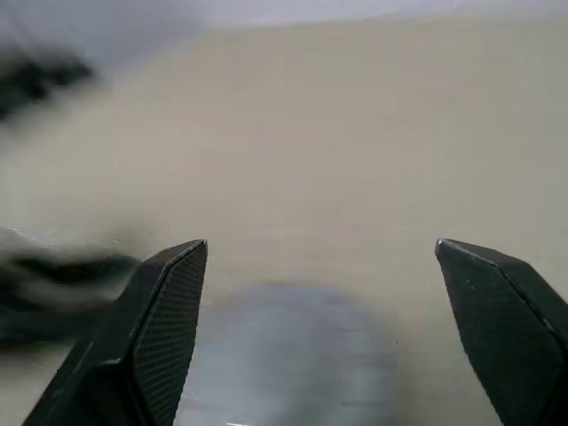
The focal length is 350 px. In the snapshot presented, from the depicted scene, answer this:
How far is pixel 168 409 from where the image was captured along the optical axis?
7.1 centimetres

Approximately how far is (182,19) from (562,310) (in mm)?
1020

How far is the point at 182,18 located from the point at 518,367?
1022mm

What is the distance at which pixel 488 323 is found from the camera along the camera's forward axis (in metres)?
0.076

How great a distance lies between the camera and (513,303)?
0.067 m

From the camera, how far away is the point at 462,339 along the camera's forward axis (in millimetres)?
88

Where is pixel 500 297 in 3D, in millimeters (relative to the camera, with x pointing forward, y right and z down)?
(72, 46, 18)

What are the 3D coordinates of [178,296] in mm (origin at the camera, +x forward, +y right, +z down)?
(77, -22, 19)

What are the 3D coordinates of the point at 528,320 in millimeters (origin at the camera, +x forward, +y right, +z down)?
(63, 46, 20)

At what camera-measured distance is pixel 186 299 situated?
3.26 inches

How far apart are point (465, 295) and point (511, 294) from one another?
0.019 metres

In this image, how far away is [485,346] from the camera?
3.03 inches

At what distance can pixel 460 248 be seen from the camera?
9.0 cm

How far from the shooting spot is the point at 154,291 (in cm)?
6.7

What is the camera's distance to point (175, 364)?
0.074 metres

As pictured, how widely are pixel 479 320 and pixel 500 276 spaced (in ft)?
0.046

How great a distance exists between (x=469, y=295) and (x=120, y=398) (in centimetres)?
7.8
